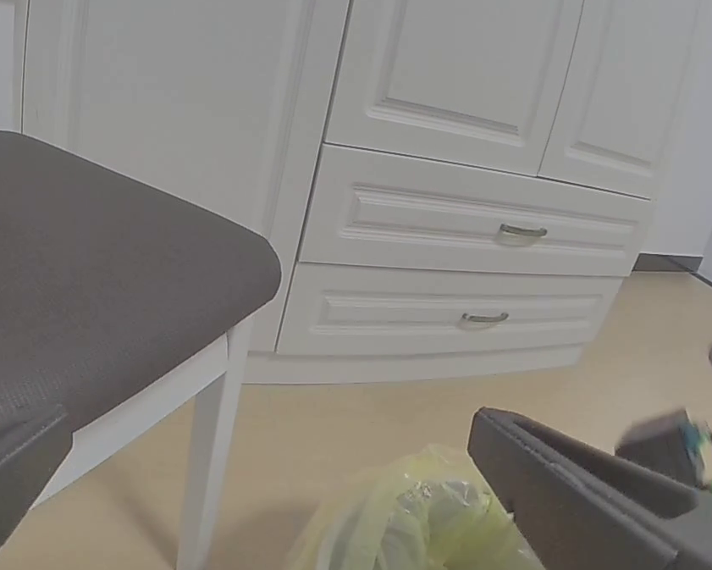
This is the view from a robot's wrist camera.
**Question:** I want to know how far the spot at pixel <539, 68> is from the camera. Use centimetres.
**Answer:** 63.2 cm

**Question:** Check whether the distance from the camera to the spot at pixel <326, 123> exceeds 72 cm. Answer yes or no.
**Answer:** no

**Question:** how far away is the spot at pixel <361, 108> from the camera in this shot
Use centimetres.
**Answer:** 56.5 cm

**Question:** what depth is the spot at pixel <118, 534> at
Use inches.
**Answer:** 18.1 in

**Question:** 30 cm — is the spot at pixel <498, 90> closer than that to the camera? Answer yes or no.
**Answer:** no

